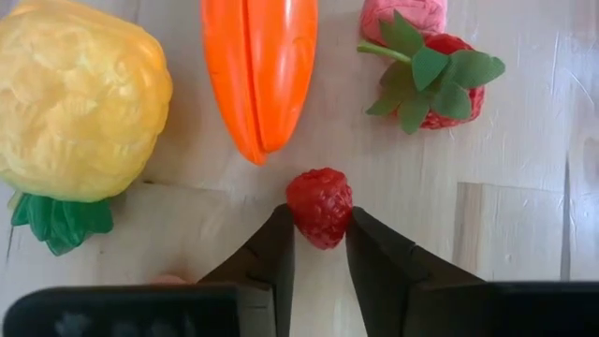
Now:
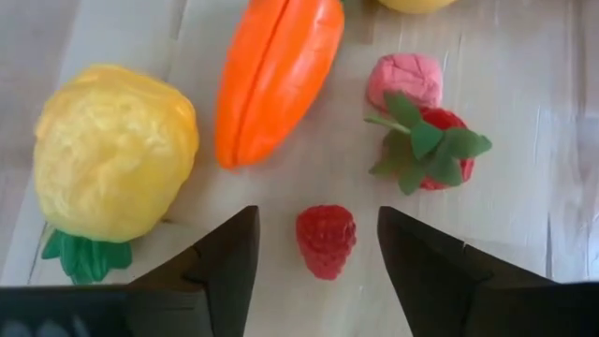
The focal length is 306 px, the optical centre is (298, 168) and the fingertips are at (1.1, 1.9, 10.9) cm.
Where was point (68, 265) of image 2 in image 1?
[39, 230]
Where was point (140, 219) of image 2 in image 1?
[111, 174]
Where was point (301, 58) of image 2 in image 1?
out of view
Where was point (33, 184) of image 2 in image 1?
out of view
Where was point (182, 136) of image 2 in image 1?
[147, 74]
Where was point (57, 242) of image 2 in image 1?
[25, 207]
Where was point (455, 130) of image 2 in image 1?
[462, 53]
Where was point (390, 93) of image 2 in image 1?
[386, 18]
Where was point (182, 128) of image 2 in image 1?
[146, 66]
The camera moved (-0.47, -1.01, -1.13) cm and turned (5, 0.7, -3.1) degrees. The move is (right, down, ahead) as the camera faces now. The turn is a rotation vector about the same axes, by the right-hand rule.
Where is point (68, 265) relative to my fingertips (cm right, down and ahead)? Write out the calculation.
Match in image 1: (39, 230)
Lens distortion: small
Corrected for the turn = (39, 230) rotated by (-5, -0.7, 3.1) degrees = (23, 244)
Shift in x = 23 - 68 = -45 px
Pixels from centre = 23 - 298 = -275 px
Depth = (focal length · move right - pixels from centre · move ahead) / shift = (306 · (-0.47) - (-275) · (-1.13)) / (-45) = (-143.82 - 310.75) / (-45) = -454.57 / (-45) = 10.1 cm
Right of the camera = (x - centre x) · depth / focal length = (68 - 298) · 10.1 / 306 = -7.6 cm
Down from the camera = (y - centre y) · depth / focal length = (265 - 168) · 10.1 / 306 = 3.2 cm
Offset = (right, down, depth) - fingertips = (-7.6, 3.2, 10.1) - (1.1, 1.9, 10.9) = (-8.7, 1.3, -0.8) cm
Between the fingers? no
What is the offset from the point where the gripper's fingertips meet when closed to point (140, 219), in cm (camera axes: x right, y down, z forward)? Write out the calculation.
Match in image 1: (111, 174)
Lens distortion: small
Corrected for the turn = (111, 174) rotated by (-5, -0.7, 3.1) degrees = (104, 191)
Shift in x = 104 - 140 = -36 px
Pixels from centre = 104 - 298 = -194 px
Depth = (focal length · move right - pixels from centre · move ahead) / shift = (306 · (-0.47) - (-194) · (-1.13)) / (-36) = (-143.82 - 219.22) / (-36) = -363.04 / (-36) = 10.1 cm
Right of the camera = (x - centre x) · depth / focal length = (140 - 298) · 10.1 / 306 = -5.2 cm
Down from the camera = (y - centre y) · depth / focal length = (219 - 168) · 10.1 / 306 = 1.7 cm
Offset = (right, down, depth) - fingertips = (-5.2, 1.7, 10.1) - (1.1, 1.9, 10.9) = (-6.3, -0.2, -0.8) cm
Between the fingers? no
